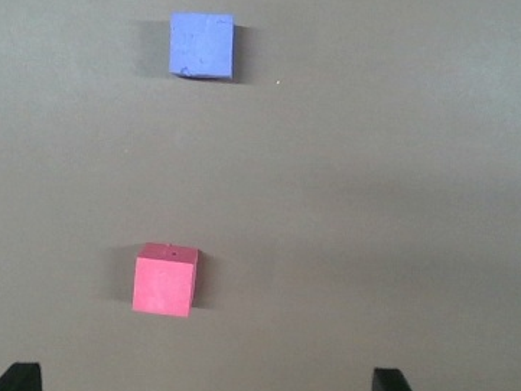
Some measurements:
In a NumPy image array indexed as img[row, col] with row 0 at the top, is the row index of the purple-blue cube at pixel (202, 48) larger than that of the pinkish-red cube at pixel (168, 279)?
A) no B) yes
A
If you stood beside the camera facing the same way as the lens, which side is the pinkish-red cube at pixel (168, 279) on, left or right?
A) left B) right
A
